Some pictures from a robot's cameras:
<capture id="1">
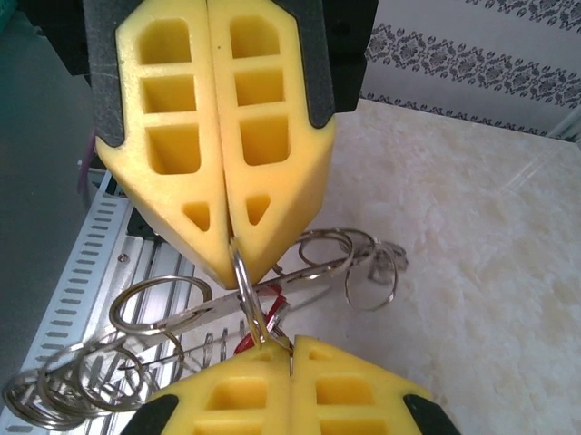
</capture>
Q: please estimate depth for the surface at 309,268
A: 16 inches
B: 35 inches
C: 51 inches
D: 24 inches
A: A
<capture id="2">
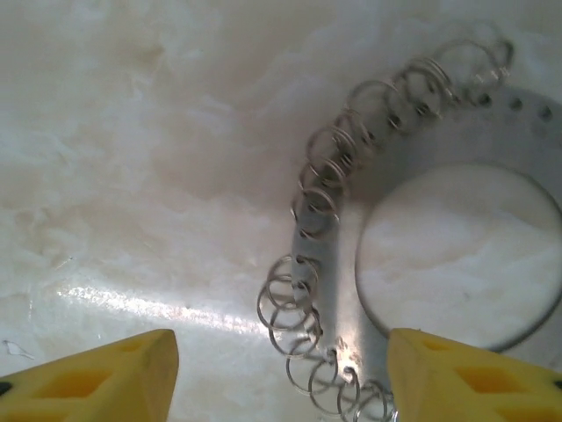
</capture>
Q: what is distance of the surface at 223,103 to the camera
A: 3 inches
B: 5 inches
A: B
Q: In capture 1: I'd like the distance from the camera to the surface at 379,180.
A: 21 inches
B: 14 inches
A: A
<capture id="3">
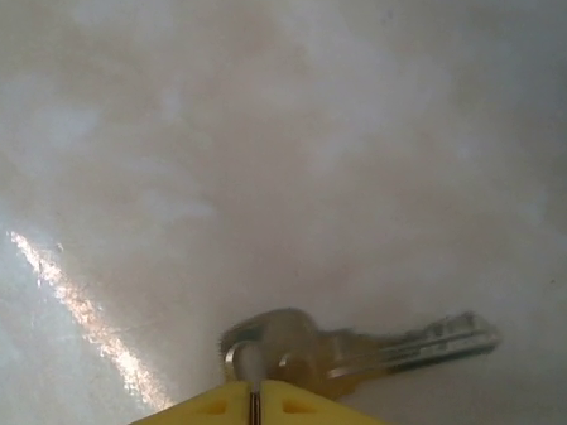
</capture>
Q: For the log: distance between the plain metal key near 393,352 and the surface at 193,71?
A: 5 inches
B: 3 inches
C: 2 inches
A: B
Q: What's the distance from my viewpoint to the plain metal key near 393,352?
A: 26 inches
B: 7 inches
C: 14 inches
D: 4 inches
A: D
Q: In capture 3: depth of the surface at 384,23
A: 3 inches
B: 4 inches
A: B
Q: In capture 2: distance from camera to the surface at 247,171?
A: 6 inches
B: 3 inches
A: A
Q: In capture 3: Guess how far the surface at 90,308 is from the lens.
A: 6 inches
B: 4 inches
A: B
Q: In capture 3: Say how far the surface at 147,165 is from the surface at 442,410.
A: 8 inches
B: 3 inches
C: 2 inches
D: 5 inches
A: B
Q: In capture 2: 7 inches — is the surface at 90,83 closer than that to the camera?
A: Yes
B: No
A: A
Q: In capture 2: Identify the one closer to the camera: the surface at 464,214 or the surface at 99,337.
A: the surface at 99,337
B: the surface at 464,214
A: B
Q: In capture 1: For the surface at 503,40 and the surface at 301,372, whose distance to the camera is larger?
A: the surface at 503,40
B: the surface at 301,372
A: A
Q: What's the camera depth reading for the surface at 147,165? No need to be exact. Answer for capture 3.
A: 4 inches
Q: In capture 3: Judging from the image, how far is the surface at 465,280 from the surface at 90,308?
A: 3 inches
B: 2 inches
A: A
